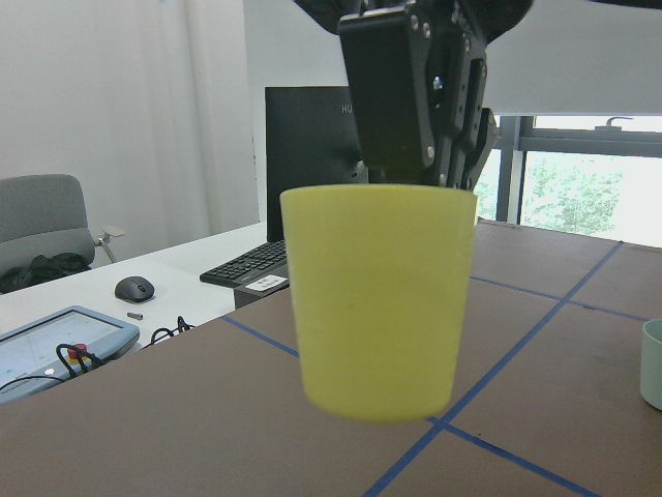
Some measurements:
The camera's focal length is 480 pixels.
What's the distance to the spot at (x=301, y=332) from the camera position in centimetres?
~21.2 cm.
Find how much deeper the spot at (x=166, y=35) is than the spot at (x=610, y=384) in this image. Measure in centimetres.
~181.9 cm.
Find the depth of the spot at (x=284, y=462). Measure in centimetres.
~46.6 cm.
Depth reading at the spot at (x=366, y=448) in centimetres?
~48.0 cm.
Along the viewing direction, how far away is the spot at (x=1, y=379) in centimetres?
~73.7 cm.
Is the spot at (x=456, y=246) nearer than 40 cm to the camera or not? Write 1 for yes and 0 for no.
1
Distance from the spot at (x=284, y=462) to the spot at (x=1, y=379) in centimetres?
~53.7 cm.
